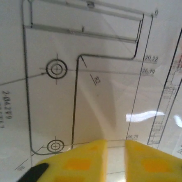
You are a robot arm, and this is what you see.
[INFO] wrist-cam end effector alignment to the white drawing sheet at <86, 82>: left: 1.3cm, up: 4.3cm
